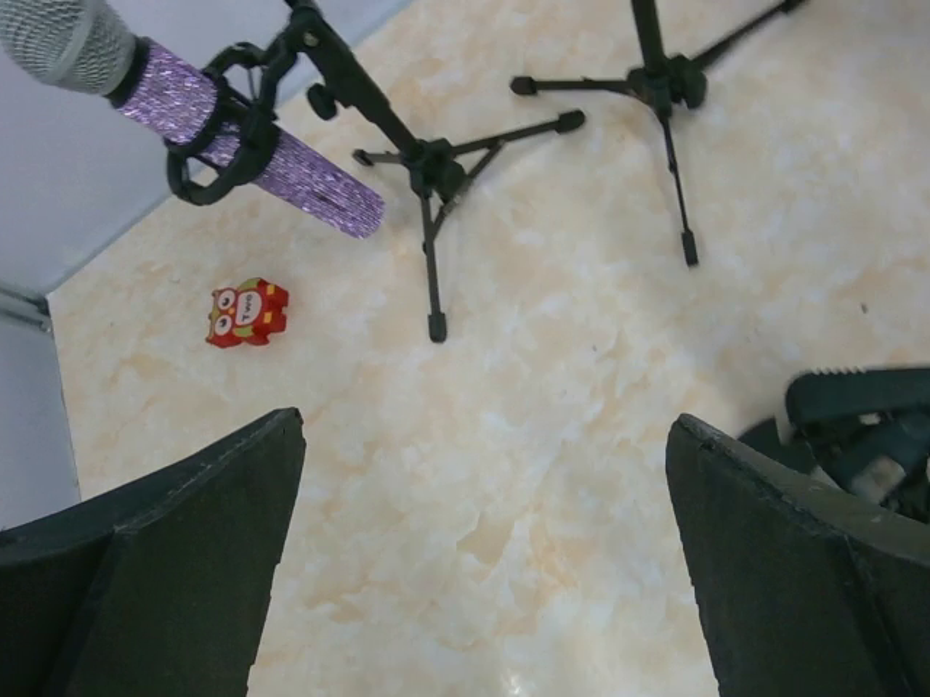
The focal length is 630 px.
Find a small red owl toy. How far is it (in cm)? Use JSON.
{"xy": [247, 318], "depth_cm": 51.7}
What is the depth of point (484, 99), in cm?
51.5
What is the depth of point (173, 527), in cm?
8.8
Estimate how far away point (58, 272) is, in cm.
67.5
